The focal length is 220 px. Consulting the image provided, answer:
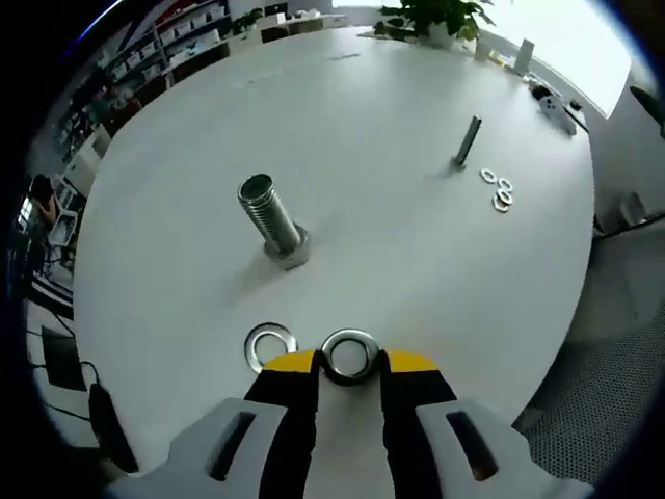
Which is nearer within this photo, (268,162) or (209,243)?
(209,243)

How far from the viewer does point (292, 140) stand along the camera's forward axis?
0.663 ft

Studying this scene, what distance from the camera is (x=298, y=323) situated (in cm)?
13.1

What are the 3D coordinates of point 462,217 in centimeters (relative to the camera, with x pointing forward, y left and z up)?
(16.0, -9.5, 3.0)

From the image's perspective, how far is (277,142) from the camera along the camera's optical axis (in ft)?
0.66

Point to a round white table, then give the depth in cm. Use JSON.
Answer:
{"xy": [416, 269], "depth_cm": 14.3}

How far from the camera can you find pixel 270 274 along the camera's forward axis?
0.14 metres

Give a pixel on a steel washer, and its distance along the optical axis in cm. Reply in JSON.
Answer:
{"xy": [350, 356], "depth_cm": 12.2}

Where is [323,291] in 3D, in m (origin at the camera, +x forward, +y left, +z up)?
(0.139, 0.015, -0.024)

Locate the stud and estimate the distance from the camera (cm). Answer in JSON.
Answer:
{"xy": [269, 219], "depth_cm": 10.1}

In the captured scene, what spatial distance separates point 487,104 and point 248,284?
447 millimetres

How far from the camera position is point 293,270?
0.474ft

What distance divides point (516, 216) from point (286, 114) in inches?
11.13

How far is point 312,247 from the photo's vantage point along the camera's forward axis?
0.498 ft

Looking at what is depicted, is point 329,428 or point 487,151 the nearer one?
point 329,428

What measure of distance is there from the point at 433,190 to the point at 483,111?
0.24 meters

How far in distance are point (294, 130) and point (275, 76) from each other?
0.784ft

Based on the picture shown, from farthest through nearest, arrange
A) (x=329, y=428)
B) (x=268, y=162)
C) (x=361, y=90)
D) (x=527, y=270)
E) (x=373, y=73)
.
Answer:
(x=373, y=73) → (x=361, y=90) → (x=268, y=162) → (x=527, y=270) → (x=329, y=428)

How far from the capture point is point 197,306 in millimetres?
134

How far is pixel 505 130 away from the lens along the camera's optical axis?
0.746ft

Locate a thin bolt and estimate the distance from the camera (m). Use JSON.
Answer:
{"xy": [467, 142], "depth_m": 0.153}
